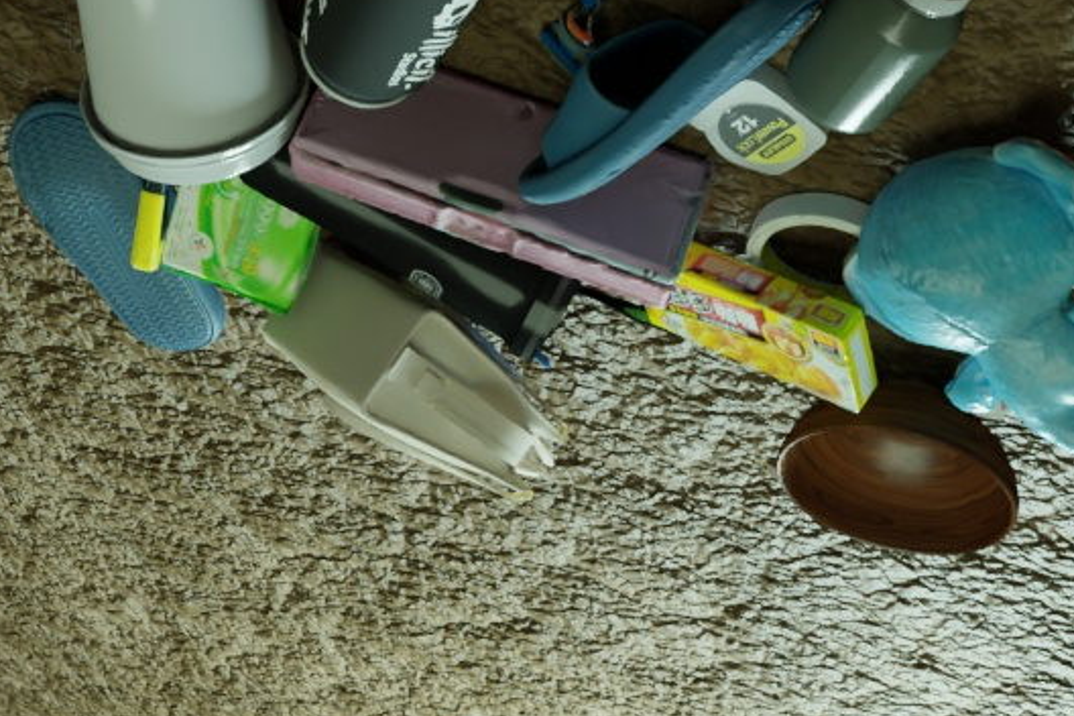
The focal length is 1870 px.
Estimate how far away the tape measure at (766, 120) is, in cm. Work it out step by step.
Edge pixels: (711, 146), (789, 88)
Actual span across the view ≈ 5.3 cm
Span in the image = √((789 - 711)² + (146 - 88)²) = 97 px
Depth = focal length · actual span / span in the image = 1870 · 5.3 / 97 = 102.2 cm
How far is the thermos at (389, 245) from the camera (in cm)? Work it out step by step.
Edge pixels: (248, 171), (557, 327)
Actual span across the view ≈ 20.8 cm
Span in the image = √((557 - 248)² + (327 - 171)²) = 346 px
Depth = focal length · actual span / span in the image = 1870 · 20.8 / 346 = 112.4 cm
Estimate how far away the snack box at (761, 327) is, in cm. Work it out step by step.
Edge pixels: (646, 308), (866, 403)
Actual span across the view ≈ 14.2 cm
Span in the image = √((866 - 646)² + (403 - 308)²) = 240 px
Depth = focal length · actual span / span in the image = 1870 · 14.2 / 240 = 110.6 cm
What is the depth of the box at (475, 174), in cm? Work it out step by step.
Edge pixels: (309, 102), (694, 238)
Actual span across the view ≈ 23.2 cm
Span in the image = √((694 - 309)² + (238 - 102)²) = 408 px
Depth = focal length · actual span / span in the image = 1870 · 23.2 / 408 = 106.3 cm
